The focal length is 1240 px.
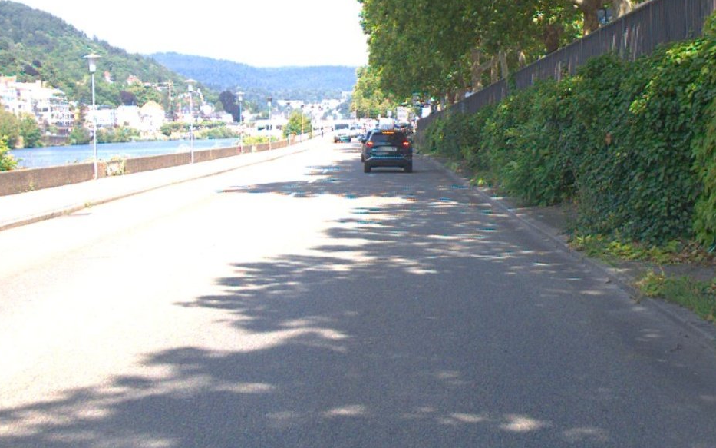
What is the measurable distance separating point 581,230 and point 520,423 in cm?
884

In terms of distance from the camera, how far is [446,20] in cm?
4909

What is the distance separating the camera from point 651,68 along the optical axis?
13.4 m

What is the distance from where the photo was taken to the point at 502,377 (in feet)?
23.7

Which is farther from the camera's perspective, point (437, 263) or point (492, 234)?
point (492, 234)

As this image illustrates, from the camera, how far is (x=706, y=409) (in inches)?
249

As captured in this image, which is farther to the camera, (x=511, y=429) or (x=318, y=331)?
(x=318, y=331)

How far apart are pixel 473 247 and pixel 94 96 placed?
2948 centimetres

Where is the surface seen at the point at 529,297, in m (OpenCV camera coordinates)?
(1.43, 0.58, 10.25)

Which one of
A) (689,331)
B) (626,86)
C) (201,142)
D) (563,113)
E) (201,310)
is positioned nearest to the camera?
(689,331)

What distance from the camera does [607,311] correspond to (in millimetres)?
9509

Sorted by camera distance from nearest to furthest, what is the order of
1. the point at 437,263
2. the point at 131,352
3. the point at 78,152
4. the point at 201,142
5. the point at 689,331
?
1. the point at 131,352
2. the point at 689,331
3. the point at 437,263
4. the point at 78,152
5. the point at 201,142

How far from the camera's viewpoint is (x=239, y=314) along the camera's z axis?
940 cm

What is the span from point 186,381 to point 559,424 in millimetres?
2194

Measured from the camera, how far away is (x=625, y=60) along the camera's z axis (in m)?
16.0

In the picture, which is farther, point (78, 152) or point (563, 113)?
point (78, 152)

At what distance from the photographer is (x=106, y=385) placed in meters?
7.02

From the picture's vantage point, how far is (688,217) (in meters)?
13.6

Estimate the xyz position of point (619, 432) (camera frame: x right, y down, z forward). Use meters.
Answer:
(1.25, 0.95, 5.95)

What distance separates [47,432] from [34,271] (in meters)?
6.95

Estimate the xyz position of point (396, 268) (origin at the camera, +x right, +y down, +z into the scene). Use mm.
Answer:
(380, 412, 12229)

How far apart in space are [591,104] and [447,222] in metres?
3.03

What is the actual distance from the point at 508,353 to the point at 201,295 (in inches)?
135
